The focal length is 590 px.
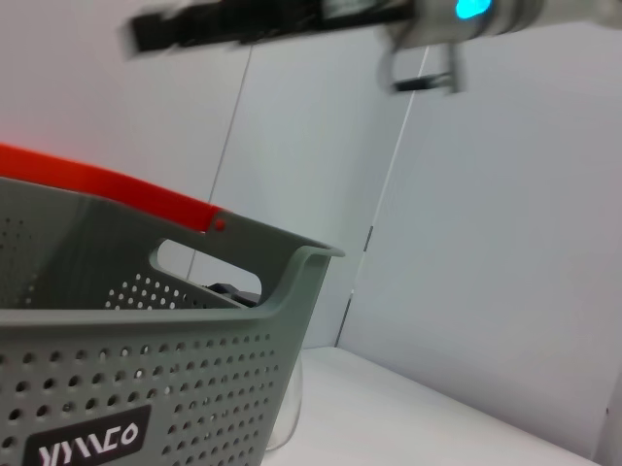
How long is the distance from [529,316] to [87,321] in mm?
760

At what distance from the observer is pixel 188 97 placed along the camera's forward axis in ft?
1.876

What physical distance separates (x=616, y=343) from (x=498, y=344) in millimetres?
152

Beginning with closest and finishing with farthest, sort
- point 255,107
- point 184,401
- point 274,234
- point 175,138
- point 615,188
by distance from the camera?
1. point 184,401
2. point 274,234
3. point 175,138
4. point 255,107
5. point 615,188

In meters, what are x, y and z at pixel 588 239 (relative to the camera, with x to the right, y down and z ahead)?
(0.391, 0.003, 0.825)

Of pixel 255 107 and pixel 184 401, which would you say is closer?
pixel 184 401

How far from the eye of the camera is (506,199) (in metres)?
0.880

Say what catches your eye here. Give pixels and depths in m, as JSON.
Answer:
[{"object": "bin", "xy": [146, 388], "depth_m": 0.252}]

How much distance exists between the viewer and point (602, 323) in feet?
2.650

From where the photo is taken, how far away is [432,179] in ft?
3.070

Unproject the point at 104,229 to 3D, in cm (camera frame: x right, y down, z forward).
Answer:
(-16.5, -0.6, 49.0)

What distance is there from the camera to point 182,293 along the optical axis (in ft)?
1.514

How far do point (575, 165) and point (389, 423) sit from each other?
1.485 ft

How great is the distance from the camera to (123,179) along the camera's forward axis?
49.4 centimetres

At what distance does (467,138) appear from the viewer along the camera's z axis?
3.006ft

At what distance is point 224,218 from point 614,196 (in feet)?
1.989

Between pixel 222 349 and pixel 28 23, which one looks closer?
pixel 222 349

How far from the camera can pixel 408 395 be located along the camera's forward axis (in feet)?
2.710
